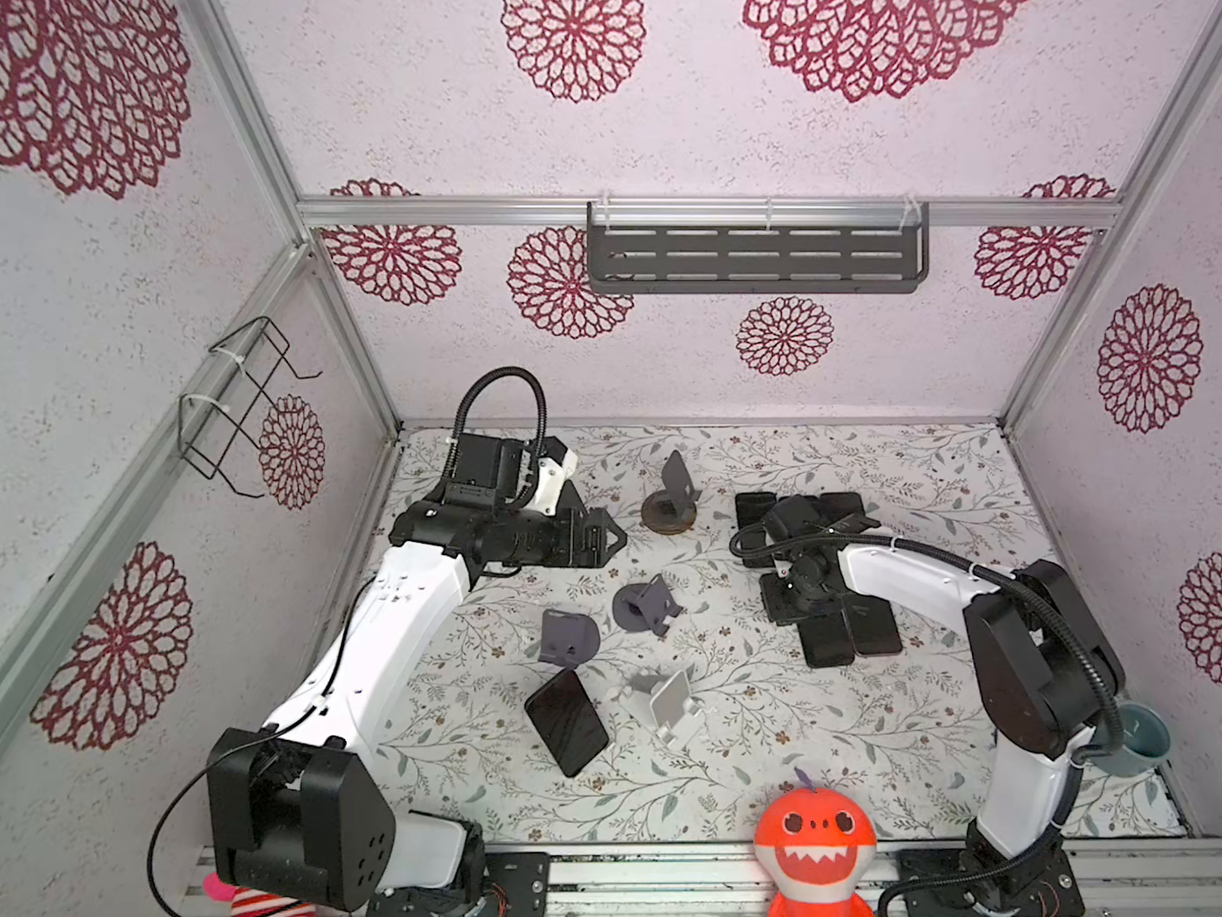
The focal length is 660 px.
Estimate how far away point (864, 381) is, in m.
1.231
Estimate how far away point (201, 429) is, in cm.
73.3
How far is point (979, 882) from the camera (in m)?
0.679
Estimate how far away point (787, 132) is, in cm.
88.3
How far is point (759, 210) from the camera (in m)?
0.944
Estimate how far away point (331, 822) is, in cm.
40.4
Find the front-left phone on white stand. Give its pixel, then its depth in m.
(565, 720), 1.041 m
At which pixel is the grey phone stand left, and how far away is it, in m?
(570, 640), 0.906 m
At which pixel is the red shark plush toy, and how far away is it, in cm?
(816, 844), 70.7 cm
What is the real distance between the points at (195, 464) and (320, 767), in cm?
47.0
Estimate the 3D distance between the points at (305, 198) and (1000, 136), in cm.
97.5
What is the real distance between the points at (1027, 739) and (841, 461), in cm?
71.2
